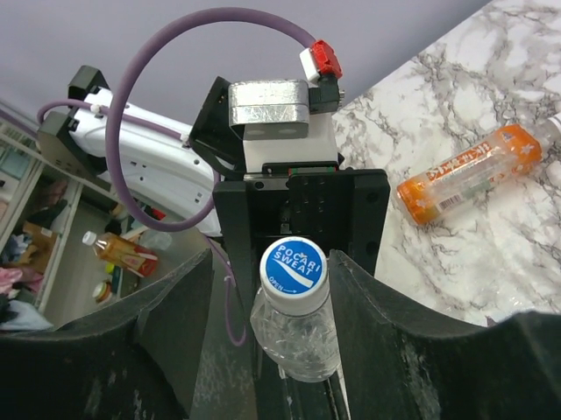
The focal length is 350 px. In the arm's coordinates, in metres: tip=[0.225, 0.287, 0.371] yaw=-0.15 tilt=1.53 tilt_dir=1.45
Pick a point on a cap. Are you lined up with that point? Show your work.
Cap: at (293, 267)
Spot straight below the gripper: (269, 257)
Error right in the picture ≈ 0.008 m
Error up in the picture ≈ -0.005 m
Picture right, in the arm's axes = (cos(yaw), sin(yaw)) = (cos(-0.15), sin(-0.15)) = (0.989, -0.149)
Picture up, in the arm's axes = (-sin(yaw), cos(yaw)) = (0.149, 0.989)
Move = error right × picture right + error up × picture up = 0.008 × (0.989, -0.149) + (-0.005) × (0.149, 0.989) = (0.007, -0.006) m
Goal = tip + move = (0.225, 0.287) + (0.007, -0.006) = (0.232, 0.281) m
Distance to move = √(0.007² + (-0.006)²) = 0.009 m
Lined up (within 0.02 m)? 0.009 < 0.02, so yes
